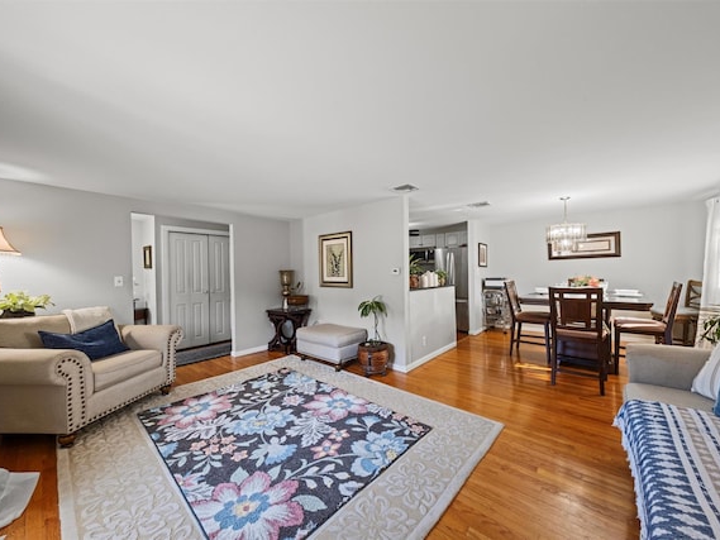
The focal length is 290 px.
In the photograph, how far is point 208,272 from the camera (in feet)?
17.0

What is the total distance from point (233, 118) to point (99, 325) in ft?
8.30

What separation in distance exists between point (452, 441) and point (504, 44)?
7.66ft

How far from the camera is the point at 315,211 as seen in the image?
4557 mm

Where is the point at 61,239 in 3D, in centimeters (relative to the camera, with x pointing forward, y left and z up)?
(314, 308, 32)

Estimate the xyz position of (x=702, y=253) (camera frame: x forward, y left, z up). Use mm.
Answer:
(4163, -5047, 246)

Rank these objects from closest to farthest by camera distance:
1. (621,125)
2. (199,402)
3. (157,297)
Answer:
(621,125) → (199,402) → (157,297)

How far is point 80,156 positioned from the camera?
91.6 inches

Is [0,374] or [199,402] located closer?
[0,374]

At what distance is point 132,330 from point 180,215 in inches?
63.9

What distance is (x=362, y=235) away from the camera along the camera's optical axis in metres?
4.18

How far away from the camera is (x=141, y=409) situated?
8.90 feet

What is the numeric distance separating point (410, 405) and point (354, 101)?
2459 millimetres

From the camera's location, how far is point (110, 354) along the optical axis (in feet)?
9.05

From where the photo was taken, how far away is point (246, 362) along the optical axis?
164 inches

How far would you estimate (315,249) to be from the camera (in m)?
4.93

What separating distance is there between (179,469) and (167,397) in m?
1.30

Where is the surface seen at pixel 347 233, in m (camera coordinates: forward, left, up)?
(4.37, 0.18, 0.55)

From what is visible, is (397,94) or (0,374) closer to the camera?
(397,94)

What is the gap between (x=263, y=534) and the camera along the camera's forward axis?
1418mm

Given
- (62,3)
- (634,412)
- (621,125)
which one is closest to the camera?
(62,3)

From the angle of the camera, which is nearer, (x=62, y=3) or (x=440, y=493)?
(x=62, y=3)

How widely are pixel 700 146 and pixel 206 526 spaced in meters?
4.07
